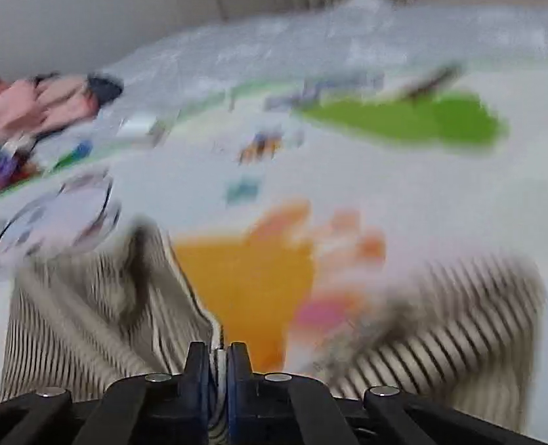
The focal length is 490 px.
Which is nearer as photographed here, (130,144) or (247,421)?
(247,421)

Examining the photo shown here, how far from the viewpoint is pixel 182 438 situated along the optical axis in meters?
0.085

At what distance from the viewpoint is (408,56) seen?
0.734m

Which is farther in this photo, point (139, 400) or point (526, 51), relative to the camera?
point (526, 51)

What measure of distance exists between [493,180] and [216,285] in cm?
24.0

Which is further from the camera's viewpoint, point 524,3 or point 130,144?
point 524,3

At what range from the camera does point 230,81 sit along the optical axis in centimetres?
85.4

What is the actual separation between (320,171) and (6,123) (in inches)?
28.29

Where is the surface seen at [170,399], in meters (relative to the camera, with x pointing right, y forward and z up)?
(-0.020, 0.091, -0.035)

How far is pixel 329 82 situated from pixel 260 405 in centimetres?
66.0

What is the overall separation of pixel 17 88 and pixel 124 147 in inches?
18.97

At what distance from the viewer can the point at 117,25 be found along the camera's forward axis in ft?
5.504

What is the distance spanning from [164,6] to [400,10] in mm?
1089

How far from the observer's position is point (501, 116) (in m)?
0.471

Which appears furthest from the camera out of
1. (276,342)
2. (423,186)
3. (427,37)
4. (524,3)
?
(524,3)

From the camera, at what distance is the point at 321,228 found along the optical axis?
379 millimetres

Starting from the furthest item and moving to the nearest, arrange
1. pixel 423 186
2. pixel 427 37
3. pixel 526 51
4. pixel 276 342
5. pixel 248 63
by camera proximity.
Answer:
pixel 248 63 > pixel 427 37 > pixel 526 51 > pixel 423 186 > pixel 276 342

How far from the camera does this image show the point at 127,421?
0.074 metres

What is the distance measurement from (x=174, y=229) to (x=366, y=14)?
0.913m

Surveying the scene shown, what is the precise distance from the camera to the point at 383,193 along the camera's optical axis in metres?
0.403

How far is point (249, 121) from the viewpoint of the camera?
0.638m

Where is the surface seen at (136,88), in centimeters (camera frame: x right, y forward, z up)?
(-30.7, 104.8, 30.8)

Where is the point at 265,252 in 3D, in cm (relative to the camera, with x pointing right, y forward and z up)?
(-0.6, 36.5, -2.2)
